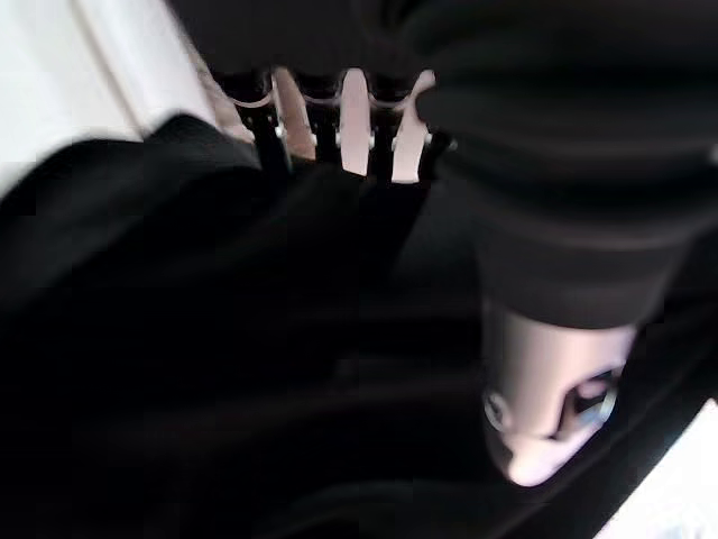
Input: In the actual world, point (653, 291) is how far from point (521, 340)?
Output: Around 2.5 centimeters.
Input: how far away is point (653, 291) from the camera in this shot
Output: Roughly 6.5 centimeters.
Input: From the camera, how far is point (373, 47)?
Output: Somewhere near 7.5 centimeters.
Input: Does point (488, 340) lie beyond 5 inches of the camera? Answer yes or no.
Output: No.
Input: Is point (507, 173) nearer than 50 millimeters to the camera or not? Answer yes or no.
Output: No.
